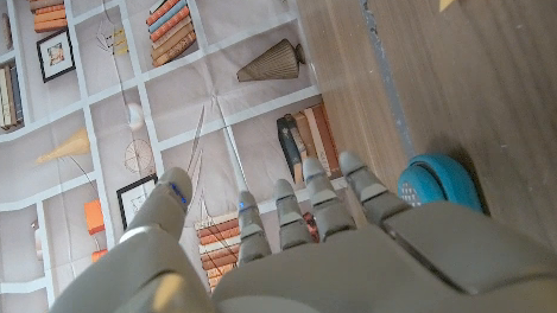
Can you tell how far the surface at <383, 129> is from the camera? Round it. 0.30 metres
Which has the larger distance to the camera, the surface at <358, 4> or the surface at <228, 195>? the surface at <228, 195>
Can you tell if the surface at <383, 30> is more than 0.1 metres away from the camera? yes
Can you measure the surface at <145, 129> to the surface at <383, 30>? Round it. 0.47 metres
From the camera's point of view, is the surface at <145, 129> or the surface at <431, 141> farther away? the surface at <145, 129>
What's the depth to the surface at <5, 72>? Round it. 0.59 metres
